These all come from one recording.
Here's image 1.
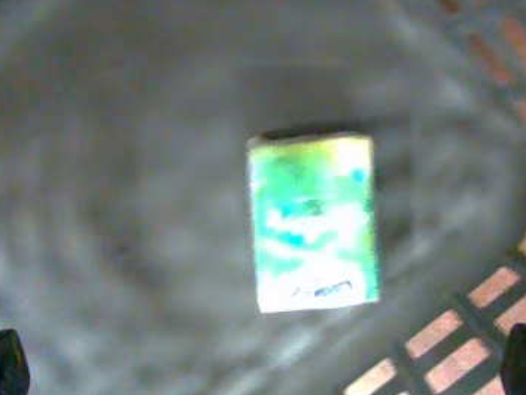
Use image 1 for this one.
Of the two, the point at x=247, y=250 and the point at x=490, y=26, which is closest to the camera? point at x=490, y=26
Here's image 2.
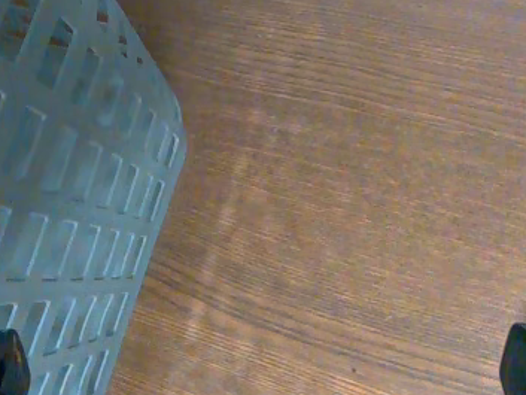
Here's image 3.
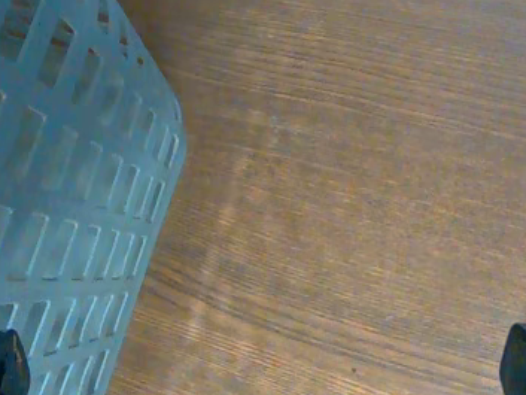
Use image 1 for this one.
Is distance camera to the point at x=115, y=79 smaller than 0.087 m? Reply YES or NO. NO
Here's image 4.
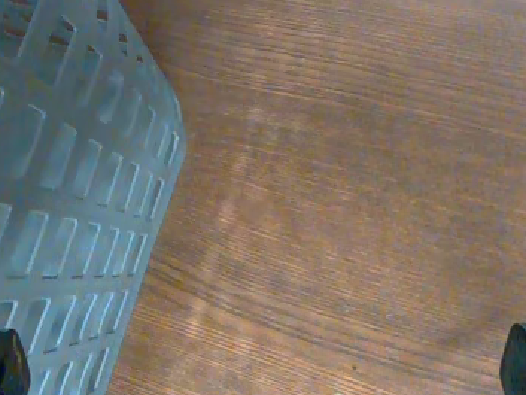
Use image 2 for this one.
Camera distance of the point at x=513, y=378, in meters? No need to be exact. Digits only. 0.09
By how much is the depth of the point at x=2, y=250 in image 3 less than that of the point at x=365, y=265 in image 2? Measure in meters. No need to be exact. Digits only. 0.15
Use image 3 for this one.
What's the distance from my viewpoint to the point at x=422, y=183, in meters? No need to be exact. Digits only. 0.33
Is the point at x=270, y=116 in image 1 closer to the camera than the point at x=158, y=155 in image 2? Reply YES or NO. YES
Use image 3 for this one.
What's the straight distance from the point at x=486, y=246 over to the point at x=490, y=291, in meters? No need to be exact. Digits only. 0.03
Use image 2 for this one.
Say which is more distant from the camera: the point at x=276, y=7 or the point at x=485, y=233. point at x=276, y=7
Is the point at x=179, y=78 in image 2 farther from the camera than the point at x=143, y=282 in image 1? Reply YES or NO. YES
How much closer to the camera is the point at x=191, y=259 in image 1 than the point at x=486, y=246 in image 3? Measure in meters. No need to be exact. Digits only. 0.08
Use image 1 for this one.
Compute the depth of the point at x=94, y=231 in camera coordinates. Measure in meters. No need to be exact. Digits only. 0.23
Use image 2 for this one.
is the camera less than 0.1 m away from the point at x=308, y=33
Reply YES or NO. NO
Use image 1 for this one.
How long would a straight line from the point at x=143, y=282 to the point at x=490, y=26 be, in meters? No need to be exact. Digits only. 0.19
